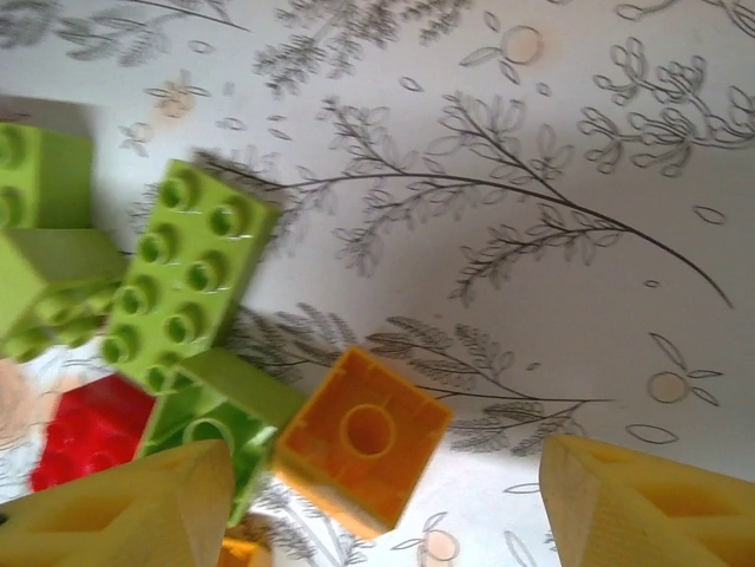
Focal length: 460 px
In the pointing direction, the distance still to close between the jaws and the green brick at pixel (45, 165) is 0.06 m.
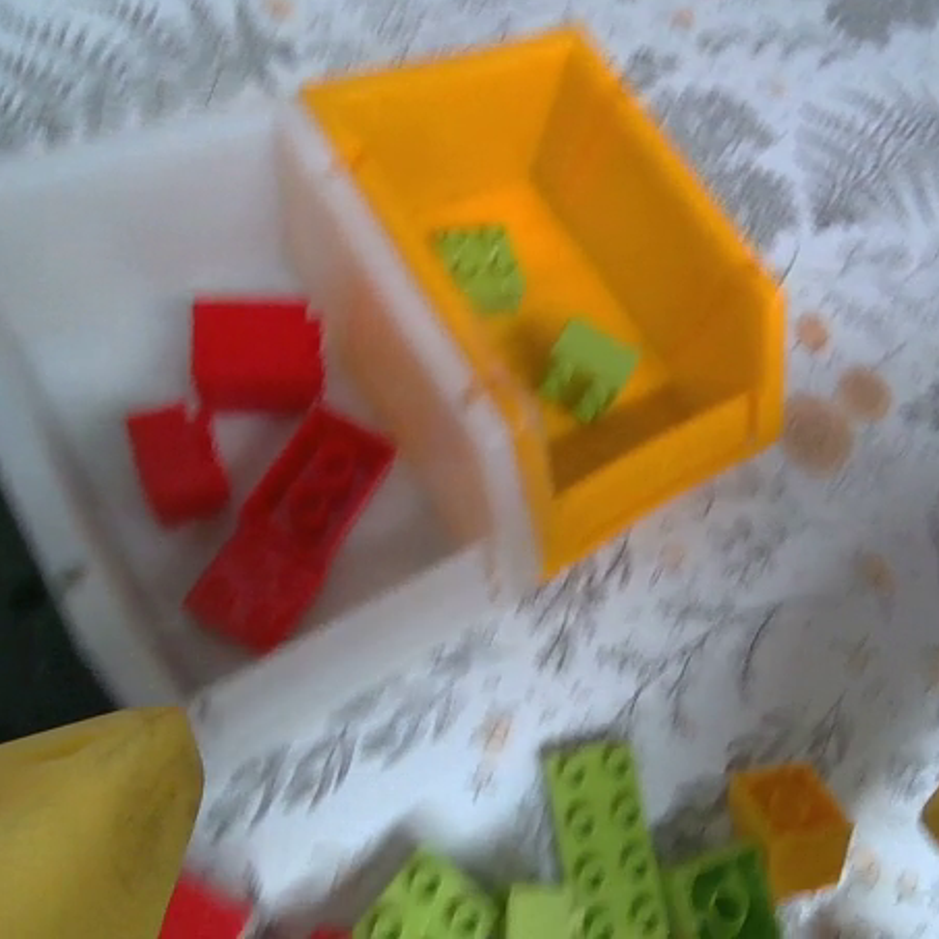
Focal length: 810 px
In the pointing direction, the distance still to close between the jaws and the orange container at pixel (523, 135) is 0.30 m.
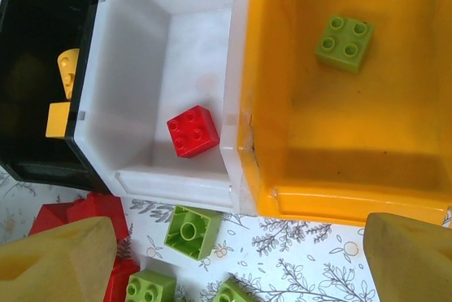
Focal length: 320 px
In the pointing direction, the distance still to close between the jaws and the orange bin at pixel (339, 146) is 0.12 m.
